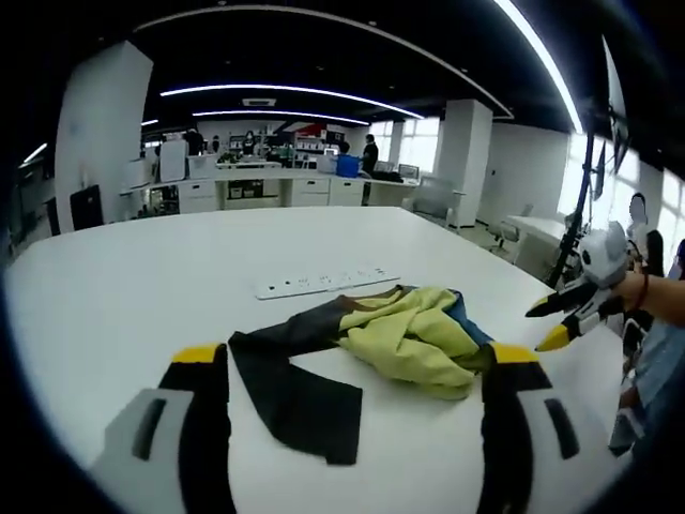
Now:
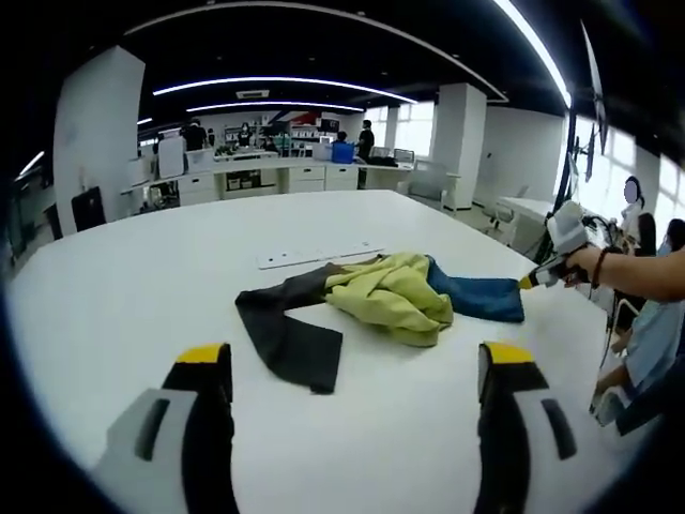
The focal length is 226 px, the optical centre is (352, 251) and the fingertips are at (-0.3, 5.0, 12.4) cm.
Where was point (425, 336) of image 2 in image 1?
[458, 390]
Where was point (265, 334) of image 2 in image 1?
[267, 389]
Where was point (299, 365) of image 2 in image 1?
[310, 432]
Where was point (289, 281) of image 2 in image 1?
[295, 319]
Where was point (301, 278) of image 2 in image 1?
[309, 316]
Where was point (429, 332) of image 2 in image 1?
[464, 386]
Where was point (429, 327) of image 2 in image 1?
[465, 380]
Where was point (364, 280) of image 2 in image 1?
[387, 322]
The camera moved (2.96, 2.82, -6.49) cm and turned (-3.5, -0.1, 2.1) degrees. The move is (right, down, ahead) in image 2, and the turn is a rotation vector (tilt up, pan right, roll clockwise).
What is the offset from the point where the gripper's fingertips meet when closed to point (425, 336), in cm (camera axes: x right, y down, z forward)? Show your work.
In image 1: (458, 390)
Lens distortion: too large to triangulate
Depth by eye ≈ 28.1 cm
Right of the camera ≈ 9.8 cm
Down from the camera ≈ 11.6 cm
Offset = (right, down, depth) - fingertips = (9.8, 11.6, 28.1) - (-0.3, 5.0, 12.4) = (10.1, 6.6, 15.7) cm
Would closing now pinch that exact spot? no
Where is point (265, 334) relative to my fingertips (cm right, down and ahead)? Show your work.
In image 1: (267, 389)
Lens distortion: too large to triangulate
Depth by eye ≈ 26.9 cm
Right of the camera ≈ -11.5 cm
Down from the camera ≈ 11.0 cm
Offset = (right, down, depth) - fingertips = (-11.5, 11.0, 26.9) - (-0.3, 5.0, 12.4) = (-11.2, 6.0, 14.5) cm
Would closing now pinch that exact spot? no
